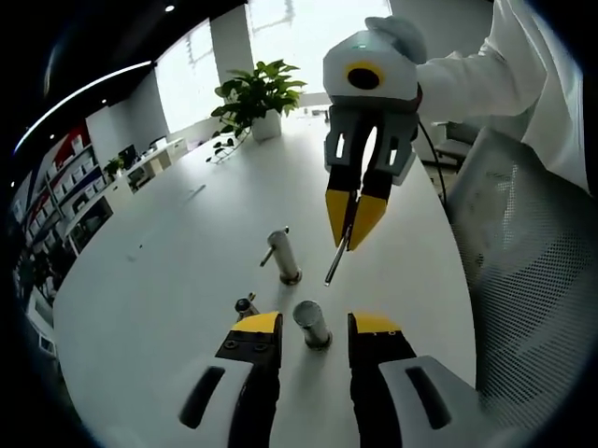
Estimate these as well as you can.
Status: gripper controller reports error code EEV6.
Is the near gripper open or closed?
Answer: Open
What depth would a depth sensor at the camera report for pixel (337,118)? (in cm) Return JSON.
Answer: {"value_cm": 15.8}
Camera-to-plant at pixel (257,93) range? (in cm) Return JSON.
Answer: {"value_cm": 63.4}
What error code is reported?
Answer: EEV6
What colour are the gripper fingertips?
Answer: The gripper fingertips are yellow.
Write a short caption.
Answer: Two grippers work over a table with small metal parts and a potted plant.
